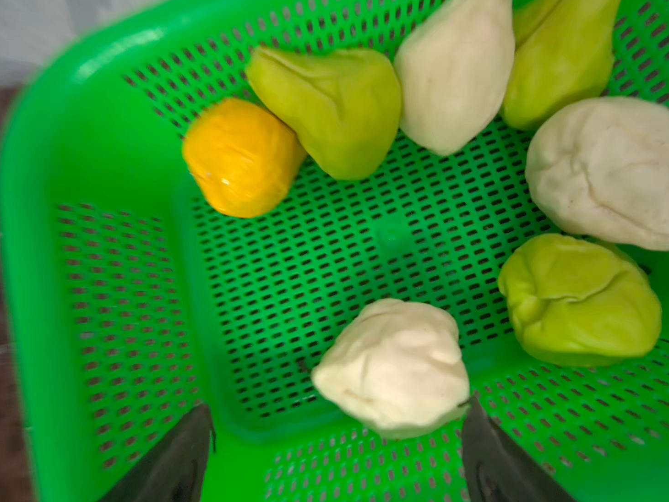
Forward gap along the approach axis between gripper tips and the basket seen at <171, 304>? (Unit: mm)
105mm
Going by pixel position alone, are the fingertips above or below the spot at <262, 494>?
above
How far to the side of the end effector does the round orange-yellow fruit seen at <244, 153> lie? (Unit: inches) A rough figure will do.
left: 2in
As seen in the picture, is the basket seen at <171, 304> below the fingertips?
no
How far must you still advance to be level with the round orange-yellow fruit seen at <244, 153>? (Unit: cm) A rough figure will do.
11cm
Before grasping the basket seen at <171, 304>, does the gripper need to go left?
yes
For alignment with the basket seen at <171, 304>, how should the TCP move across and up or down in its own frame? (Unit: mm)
left: 110mm, down: 38mm
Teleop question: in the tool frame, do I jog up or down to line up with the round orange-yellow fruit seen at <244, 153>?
up
